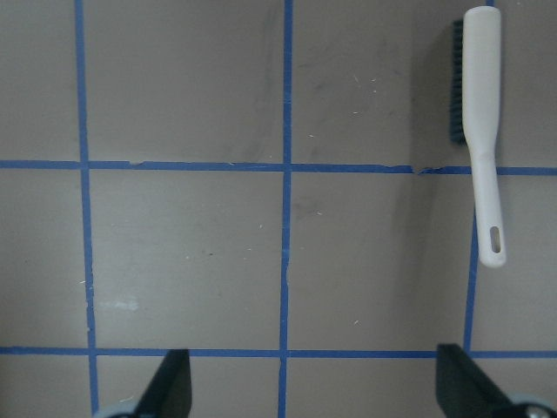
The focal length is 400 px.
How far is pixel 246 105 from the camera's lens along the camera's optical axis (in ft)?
1.572

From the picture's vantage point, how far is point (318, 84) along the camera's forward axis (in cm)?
47.7

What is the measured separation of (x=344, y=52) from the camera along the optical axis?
1.550ft

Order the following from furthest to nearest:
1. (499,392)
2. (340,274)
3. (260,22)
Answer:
(340,274)
(260,22)
(499,392)

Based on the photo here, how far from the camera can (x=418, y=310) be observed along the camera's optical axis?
0.515 m

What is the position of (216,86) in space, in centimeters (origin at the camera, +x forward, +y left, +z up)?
(47.6, 7.5, 14.6)

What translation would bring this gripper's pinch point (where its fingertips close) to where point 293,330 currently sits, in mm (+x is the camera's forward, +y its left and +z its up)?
(356, -6, -96)

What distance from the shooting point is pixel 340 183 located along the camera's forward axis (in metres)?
0.493

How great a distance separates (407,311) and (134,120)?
412mm

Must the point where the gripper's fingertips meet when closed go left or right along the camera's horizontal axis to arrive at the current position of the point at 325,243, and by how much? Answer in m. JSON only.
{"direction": "right", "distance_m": 0.045}

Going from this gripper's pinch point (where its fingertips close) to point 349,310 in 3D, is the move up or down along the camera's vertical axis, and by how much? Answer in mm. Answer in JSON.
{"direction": "down", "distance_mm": 69}

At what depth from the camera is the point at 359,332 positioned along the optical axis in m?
0.518

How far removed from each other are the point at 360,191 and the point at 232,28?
243mm

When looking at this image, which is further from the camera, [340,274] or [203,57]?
[340,274]

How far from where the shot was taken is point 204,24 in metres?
0.466

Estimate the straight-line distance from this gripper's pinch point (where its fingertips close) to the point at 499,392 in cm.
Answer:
6.9

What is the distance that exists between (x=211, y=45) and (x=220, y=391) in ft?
1.415

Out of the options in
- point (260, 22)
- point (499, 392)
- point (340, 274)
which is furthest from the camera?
point (340, 274)

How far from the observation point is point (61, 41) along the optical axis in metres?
0.466

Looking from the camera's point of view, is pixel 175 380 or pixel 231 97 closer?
pixel 175 380

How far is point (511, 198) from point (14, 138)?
0.607m

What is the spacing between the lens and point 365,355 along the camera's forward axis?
52.2cm

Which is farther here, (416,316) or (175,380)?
(416,316)

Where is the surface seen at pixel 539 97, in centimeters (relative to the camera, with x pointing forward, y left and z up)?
(48.1, -31.1, 13.6)

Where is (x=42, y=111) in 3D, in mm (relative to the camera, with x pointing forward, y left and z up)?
(477, 281, 117)

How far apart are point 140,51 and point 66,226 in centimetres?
22.9

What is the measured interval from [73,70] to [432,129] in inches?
16.95
